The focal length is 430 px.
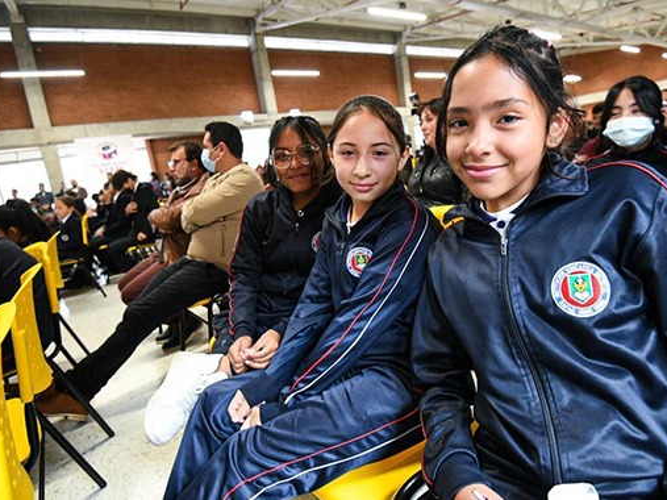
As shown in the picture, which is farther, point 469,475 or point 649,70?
point 649,70

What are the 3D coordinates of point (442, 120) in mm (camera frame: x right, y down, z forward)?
(240, -284, 931)

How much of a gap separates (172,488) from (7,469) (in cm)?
37

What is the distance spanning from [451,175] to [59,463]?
2.48m

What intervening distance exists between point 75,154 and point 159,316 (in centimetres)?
952

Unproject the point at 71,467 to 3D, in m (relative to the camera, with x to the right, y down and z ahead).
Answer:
(-1.28, 1.06, 2.13)

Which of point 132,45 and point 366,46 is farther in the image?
point 366,46

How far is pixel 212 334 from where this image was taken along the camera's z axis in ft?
8.70

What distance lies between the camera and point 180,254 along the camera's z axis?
3075 mm

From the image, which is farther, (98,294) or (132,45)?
(132,45)

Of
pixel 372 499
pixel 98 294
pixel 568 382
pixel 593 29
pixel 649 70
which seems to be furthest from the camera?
pixel 649 70

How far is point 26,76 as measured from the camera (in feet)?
30.5

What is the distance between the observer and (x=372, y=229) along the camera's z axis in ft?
4.25

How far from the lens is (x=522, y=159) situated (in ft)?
2.65

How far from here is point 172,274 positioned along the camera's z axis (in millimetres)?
2724

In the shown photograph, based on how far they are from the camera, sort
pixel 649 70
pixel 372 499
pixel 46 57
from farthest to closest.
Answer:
1. pixel 649 70
2. pixel 46 57
3. pixel 372 499

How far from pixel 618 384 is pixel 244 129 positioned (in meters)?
12.4

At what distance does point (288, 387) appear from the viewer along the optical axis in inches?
51.2

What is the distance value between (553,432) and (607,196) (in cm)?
44

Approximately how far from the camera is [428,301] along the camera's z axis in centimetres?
99

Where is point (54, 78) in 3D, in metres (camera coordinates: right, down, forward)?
(-6.19, -3.82, 9.73)

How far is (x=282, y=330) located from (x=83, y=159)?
1026cm

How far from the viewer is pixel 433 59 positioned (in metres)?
16.2
